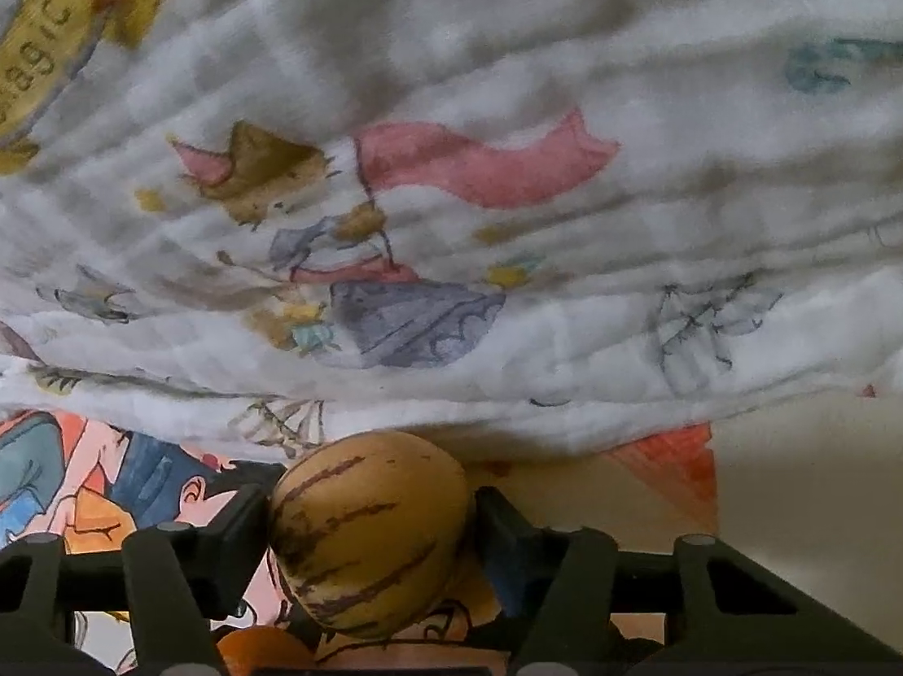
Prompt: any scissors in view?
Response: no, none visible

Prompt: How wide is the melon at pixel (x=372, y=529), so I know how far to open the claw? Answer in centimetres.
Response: 4.6 cm

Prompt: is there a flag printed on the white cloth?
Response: Yes, there's a pinkish-red flag printed on it.

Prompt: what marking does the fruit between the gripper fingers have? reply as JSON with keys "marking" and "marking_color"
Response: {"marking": "stripes", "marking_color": "dark brown"}

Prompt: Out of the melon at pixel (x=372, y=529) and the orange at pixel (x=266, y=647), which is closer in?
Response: the melon

